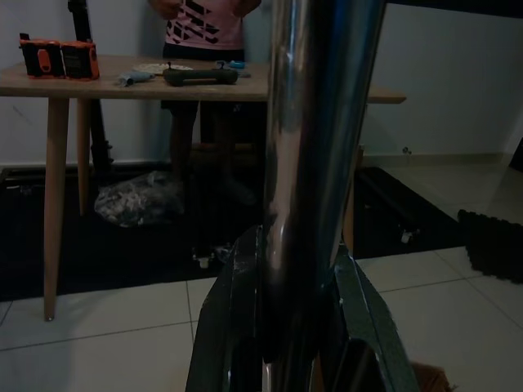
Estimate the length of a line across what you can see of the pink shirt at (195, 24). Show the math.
Actual size ≈ 27.0 cm
Opposite edges: (167, 24), (241, 24)
Size in the image = 241 − 167 = 74 px
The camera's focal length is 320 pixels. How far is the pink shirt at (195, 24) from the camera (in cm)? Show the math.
Distance from the camera = focal length × actual size ÷ size in the image = 320 × 27.0 ÷ 74 = 116.8 cm
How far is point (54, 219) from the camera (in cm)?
81.7
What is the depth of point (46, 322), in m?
0.892
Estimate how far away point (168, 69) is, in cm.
77.1
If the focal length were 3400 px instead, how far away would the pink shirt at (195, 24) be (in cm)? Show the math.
Distance from the camera = focal length × actual size ÷ size in the image = 3400 × 27.0 ÷ 74 = 1240.5 cm
